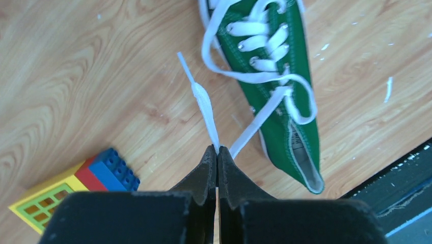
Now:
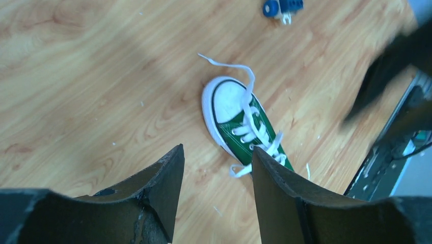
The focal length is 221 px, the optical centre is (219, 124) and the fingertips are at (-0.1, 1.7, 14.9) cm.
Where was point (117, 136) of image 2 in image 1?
[101, 5]
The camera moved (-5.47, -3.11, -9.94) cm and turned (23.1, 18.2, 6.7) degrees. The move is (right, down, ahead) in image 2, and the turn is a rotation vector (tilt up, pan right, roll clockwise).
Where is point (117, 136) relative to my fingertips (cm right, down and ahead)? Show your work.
Same point in image 1: (101, 5)
Lens distortion: small
Without the rotation = (101, 5) rotated by (-23.1, -18.2, -6.7) degrees = (2, 108)
Parallax in x = 2 − 117 = -115 px
Pixels from centre = 2 − 219 = -217 px
Depth = (focal length × move right − pixels from centre × move ahead) ÷ parallax = (221 × (-5.47) − (-217) × (-9.94)) ÷ (-115) = (-1208.87 − 2156.98) ÷ (-115) = -3365.85 ÷ (-115) = 29.3 cm
Right of the camera ≈ -13.7 cm
Down from the camera ≈ 1.6 cm
From the fingertips = (right, down, depth) − fingertips = (-13.7, 1.6, 29.3) − (-0.1, 1.7, 14.9) = (-13.6, -0.1, 14.4) cm
Between the fingers? no
